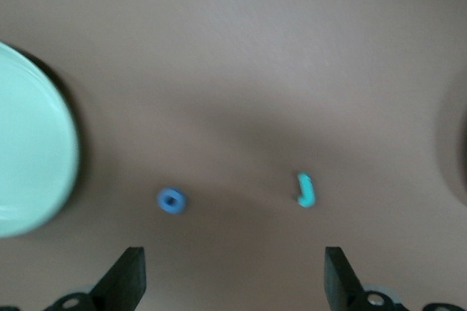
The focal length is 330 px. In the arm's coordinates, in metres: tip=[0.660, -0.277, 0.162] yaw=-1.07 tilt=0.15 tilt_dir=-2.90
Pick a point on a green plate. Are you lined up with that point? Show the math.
Green plate: pixel (32, 153)
Going straight down, the gripper lands at: (252, 155)
Error right in the picture: about -0.227 m
Error up in the picture: about 0.004 m
Picture right, in the arm's axes = (cos(yaw), sin(yaw)) = (cos(-1.07), sin(-1.07)) = (0.480, -0.877)
Picture up, in the arm's axes = (-sin(yaw), cos(yaw)) = (0.877, 0.480)
Move = error right * picture right + error up * picture up = -0.227 * (0.480, -0.877) + 0.004 * (0.877, 0.480) = (-0.105, 0.201) m
Goal = tip + move = (0.660, -0.277) + (-0.105, 0.201) = (0.555, -0.076) m
Distance to move = sqrt((-0.105)^2 + 0.201^2) = 0.227 m
Lined up (within 0.02 m)? 0.227 >= 0.02, so no
